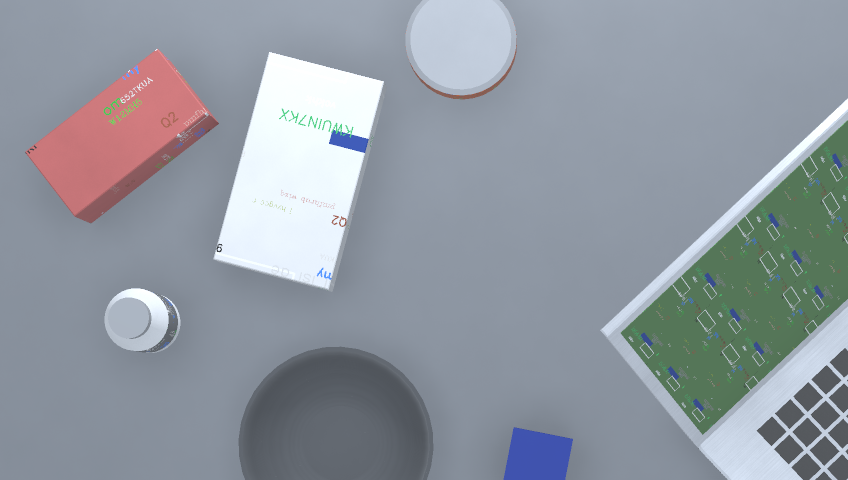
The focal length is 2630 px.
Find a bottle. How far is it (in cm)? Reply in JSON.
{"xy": [142, 321], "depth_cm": 192.4}
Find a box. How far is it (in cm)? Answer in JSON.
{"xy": [122, 137], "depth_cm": 197.0}
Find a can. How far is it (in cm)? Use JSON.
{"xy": [461, 46], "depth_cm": 200.4}
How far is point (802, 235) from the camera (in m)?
1.897
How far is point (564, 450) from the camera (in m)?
1.971
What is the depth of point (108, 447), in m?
2.030
